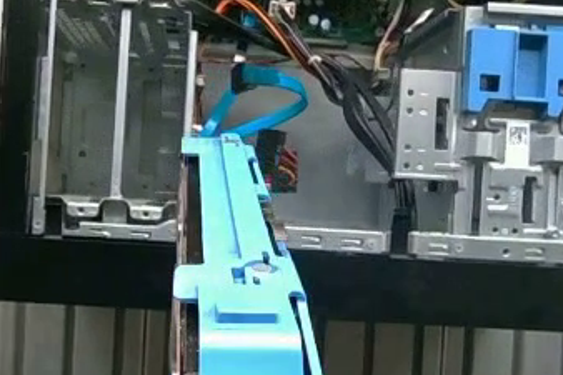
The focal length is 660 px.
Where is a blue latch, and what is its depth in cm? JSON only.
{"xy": [552, 67], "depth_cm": 35.3}
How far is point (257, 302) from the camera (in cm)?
11.2
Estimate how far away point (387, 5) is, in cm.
50.7
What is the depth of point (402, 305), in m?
0.35
